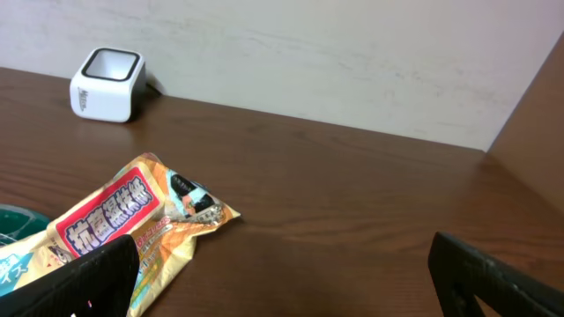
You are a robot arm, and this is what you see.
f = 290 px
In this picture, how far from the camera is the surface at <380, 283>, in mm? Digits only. 274
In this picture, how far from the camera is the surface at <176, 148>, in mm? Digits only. 406
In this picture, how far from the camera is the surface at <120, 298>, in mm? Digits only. 81
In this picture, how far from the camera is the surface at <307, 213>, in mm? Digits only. 341
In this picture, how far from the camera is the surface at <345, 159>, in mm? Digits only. 459
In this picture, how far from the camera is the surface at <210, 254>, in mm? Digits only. 270
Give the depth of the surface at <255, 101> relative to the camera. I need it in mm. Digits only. 547
